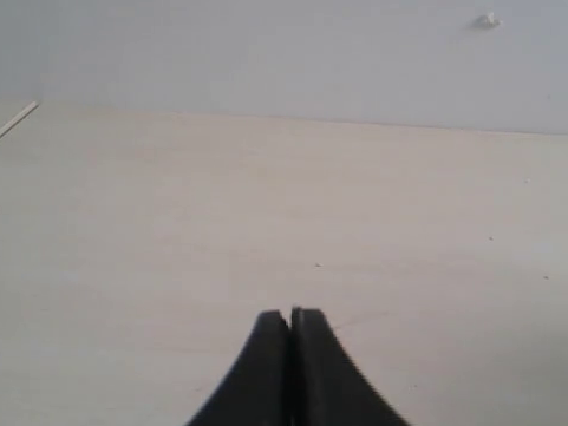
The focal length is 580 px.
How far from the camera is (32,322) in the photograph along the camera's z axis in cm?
39.2

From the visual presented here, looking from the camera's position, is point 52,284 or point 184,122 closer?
point 52,284

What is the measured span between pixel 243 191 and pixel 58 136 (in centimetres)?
23.4

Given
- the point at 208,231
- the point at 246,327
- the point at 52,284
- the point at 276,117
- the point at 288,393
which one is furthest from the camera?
the point at 276,117

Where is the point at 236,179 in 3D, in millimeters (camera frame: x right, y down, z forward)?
(-46, -32, 560)

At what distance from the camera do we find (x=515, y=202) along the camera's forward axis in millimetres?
536

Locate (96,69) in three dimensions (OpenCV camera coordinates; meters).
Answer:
(-0.216, -0.166, 0.667)

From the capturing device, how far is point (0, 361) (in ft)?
1.19

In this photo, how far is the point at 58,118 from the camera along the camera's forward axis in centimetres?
66.8

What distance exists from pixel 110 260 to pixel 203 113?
0.29 metres

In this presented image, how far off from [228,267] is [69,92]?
14.53 inches

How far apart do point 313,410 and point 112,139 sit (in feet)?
1.93

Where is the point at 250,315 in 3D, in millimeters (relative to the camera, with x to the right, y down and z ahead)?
(-23, 71, 402)

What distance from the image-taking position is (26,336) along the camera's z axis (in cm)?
38.2

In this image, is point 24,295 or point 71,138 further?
point 71,138

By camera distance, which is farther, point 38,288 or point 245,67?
point 245,67

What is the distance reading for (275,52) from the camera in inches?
25.17

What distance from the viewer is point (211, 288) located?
425mm

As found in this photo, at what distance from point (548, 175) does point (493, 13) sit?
0.18m

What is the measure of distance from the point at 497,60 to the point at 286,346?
0.61m

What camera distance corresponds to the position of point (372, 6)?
1.978ft

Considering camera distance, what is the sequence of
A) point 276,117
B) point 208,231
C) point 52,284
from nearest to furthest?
point 52,284, point 208,231, point 276,117

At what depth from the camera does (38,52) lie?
66.0 centimetres
